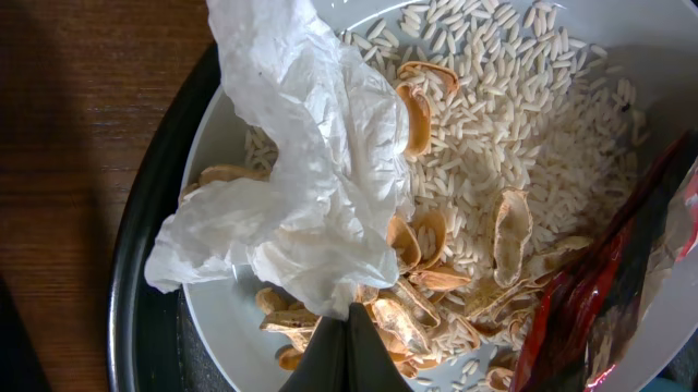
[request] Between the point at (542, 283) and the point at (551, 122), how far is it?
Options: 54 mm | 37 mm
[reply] 54 mm
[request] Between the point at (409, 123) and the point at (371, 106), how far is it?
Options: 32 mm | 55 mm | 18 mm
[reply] 18 mm
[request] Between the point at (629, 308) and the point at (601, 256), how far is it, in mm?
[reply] 17 mm.
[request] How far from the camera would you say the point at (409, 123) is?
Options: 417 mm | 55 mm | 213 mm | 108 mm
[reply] 108 mm
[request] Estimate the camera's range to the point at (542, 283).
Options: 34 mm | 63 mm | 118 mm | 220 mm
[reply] 118 mm
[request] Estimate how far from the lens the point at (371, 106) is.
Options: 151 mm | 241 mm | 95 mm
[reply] 95 mm
